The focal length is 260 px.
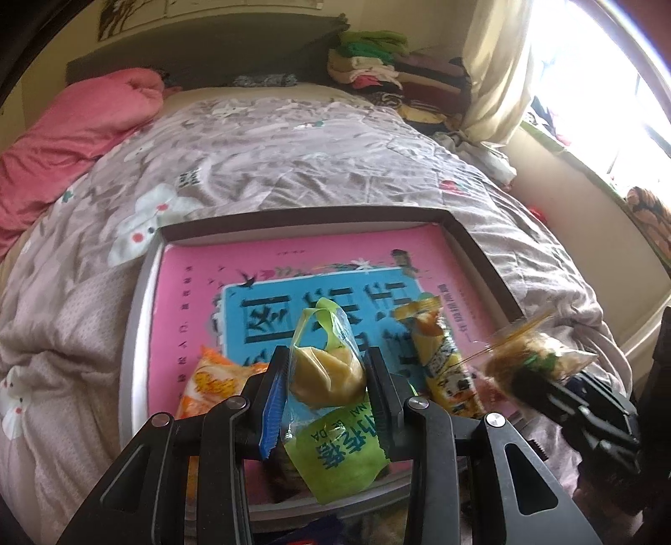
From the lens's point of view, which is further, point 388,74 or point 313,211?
point 388,74

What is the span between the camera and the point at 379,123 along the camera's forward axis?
2.187 feet

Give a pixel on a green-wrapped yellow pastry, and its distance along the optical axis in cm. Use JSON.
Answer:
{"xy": [325, 371], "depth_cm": 9.9}

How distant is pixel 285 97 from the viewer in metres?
0.687

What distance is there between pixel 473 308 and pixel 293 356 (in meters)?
0.184

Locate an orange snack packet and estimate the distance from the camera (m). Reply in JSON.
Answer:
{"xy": [210, 382], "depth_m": 0.127}

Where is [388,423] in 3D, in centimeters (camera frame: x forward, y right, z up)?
(7.1, 1.8, -4.3)

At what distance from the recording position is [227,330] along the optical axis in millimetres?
175

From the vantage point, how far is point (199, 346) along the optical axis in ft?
0.535

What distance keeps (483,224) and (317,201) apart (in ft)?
0.784

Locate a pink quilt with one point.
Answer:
(71, 138)

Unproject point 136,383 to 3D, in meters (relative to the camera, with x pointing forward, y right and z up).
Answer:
(0.123, -0.124, -0.062)

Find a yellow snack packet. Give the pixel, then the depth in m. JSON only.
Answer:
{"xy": [445, 369], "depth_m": 0.151}

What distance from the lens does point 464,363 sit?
152 mm

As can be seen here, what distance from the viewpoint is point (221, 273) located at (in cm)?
20.4

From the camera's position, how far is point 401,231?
0.264 meters

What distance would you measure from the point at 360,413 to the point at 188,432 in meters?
0.073

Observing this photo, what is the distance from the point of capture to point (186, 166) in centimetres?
32.1

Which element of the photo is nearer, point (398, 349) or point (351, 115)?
point (398, 349)

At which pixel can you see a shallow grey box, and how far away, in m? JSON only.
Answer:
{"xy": [139, 302], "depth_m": 0.149}

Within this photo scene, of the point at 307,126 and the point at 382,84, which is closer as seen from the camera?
the point at 307,126

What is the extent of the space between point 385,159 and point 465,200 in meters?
0.174
